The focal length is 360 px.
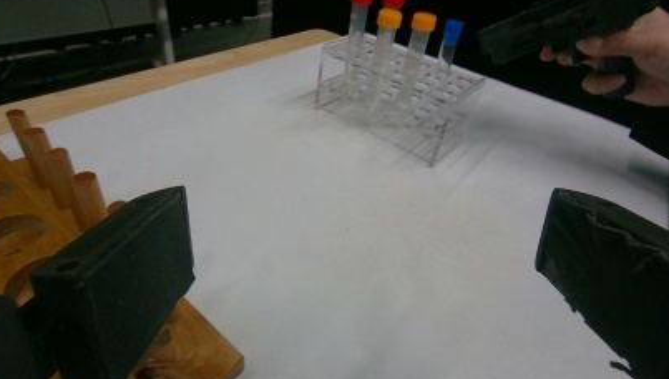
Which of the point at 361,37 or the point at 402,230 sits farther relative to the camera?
the point at 361,37

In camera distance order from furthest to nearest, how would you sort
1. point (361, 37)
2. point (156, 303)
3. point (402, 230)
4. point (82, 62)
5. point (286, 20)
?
point (82, 62) > point (286, 20) > point (361, 37) > point (402, 230) > point (156, 303)

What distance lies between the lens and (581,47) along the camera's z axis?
0.324 m

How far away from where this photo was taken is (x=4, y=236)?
0.136 m

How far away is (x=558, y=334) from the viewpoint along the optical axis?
9.15 inches

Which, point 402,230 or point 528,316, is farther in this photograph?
point 402,230

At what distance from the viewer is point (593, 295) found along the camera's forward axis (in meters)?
0.073

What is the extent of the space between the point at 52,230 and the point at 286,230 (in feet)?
0.500

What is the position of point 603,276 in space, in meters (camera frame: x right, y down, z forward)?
(0.052, 0.017, 0.070)

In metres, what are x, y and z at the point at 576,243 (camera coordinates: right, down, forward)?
(0.051, 0.011, 0.076)

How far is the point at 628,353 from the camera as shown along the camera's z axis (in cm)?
6.6

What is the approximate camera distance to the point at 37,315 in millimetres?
55

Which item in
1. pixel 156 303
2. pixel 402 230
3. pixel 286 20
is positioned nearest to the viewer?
pixel 156 303

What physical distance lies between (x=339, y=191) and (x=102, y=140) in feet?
0.730

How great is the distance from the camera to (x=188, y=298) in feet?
0.715

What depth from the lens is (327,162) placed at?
1.129 feet

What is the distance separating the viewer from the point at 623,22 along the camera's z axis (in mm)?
294

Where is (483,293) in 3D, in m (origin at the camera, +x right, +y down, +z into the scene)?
(0.103, 0.072, 0.250)

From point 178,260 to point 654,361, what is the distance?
0.092 metres

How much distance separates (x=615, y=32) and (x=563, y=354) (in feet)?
0.881

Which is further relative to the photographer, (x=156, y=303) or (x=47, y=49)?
(x=47, y=49)

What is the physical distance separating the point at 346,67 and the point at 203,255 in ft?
0.790

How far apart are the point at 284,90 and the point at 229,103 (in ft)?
0.246
